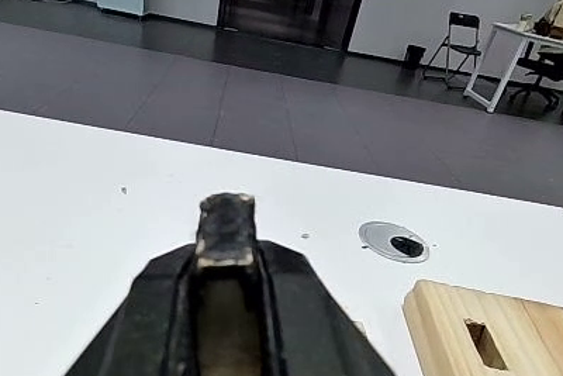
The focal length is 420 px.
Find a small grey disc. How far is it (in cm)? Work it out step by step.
Location: (390, 241)
Edges: (358, 230), (428, 253)
Size in the image = sqrt((428 - 358)**2 + (253 - 230)**2) = 74 px
Real size ~ 6.2 cm
Depth = focal length * real size / size in the image = 420 * 6.2 / 74 = 35.2 cm
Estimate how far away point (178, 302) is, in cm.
7.2
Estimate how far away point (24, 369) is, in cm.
20.5
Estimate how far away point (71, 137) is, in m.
0.422
